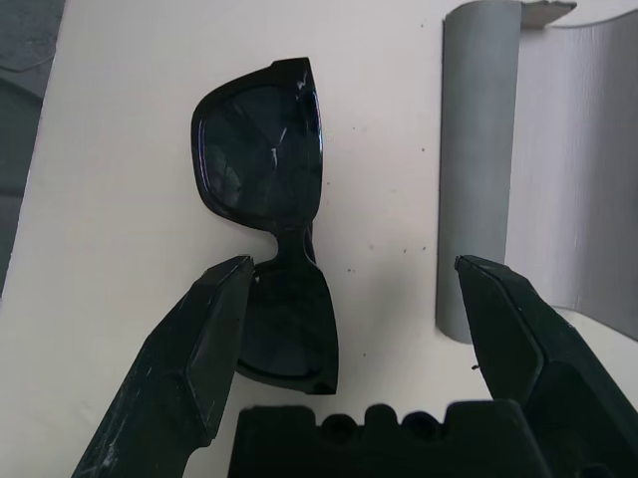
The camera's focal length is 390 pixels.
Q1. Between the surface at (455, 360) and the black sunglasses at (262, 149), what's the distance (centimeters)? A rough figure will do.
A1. 15

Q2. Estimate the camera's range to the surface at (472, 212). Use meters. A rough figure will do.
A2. 0.17

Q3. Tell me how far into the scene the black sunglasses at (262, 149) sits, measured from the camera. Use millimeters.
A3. 154

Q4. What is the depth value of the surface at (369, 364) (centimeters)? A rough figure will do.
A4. 20

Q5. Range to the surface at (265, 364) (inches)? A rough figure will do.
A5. 7

